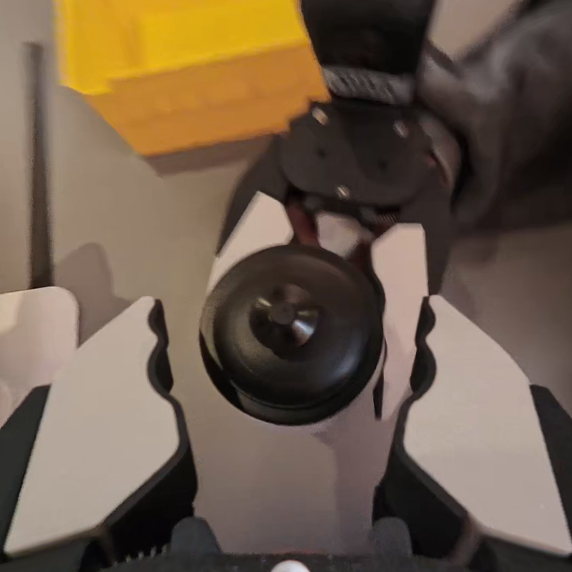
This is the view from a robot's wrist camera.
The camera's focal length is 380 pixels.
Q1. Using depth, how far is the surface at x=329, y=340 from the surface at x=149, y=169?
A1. around 35.6 cm

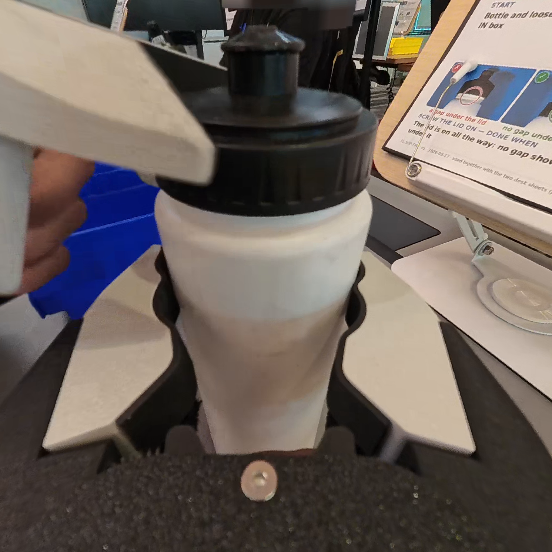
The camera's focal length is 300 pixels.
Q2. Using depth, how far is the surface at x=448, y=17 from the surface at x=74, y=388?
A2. around 37.4 cm

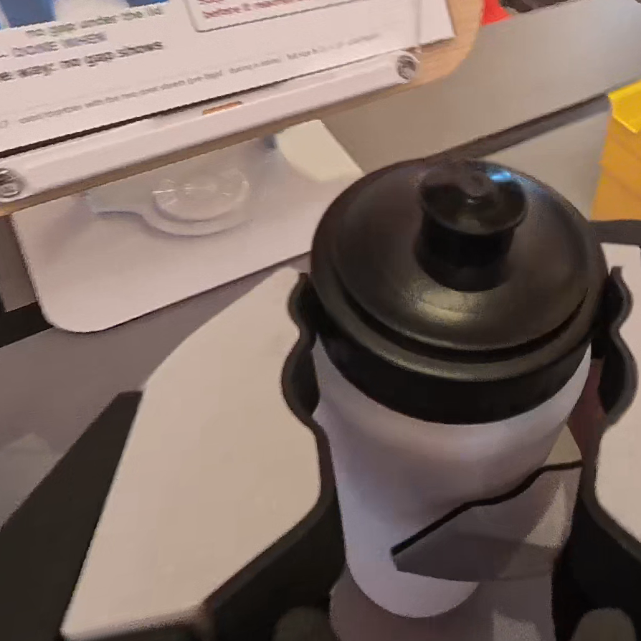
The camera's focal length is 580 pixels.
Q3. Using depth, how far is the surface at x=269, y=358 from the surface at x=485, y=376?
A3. around 3.9 cm

